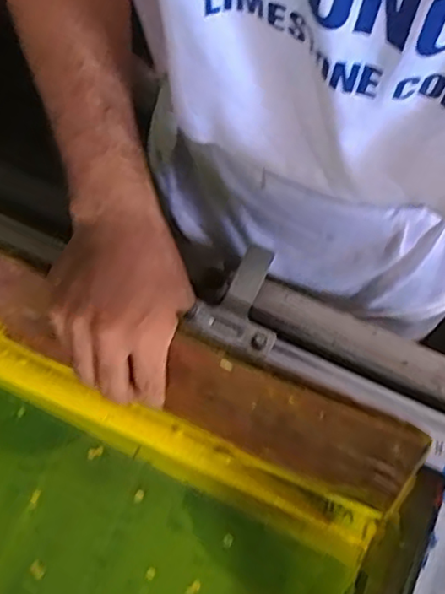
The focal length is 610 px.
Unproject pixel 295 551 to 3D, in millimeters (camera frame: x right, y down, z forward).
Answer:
(57, 193, 488)

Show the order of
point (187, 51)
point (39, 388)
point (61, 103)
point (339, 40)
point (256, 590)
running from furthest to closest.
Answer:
point (39, 388), point (256, 590), point (61, 103), point (187, 51), point (339, 40)

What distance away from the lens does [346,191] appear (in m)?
0.386

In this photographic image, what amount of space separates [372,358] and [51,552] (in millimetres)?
298

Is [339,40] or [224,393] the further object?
[224,393]

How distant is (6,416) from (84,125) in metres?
0.258

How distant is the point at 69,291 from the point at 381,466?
245 mm

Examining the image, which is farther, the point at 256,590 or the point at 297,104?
the point at 256,590

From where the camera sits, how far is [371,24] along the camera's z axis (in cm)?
24.4

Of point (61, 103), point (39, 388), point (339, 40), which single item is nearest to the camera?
point (339, 40)

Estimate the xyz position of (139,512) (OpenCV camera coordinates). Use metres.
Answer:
(-0.064, 0.167, 0.504)

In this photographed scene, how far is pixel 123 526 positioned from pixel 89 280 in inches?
8.07

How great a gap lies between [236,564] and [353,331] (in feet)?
0.689

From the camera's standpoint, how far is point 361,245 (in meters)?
0.502

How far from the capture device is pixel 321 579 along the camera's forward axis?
48.1 centimetres

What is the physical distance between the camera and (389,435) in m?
0.411

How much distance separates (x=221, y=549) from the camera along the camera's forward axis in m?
0.492

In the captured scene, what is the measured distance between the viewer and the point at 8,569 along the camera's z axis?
49.8 centimetres

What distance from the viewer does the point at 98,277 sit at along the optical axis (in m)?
0.423

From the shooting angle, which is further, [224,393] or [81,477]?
[81,477]

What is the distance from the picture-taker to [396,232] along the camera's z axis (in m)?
0.477

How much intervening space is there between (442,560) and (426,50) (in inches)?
14.58

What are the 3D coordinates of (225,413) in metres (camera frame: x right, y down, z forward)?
(0.003, 0.084, 0.461)
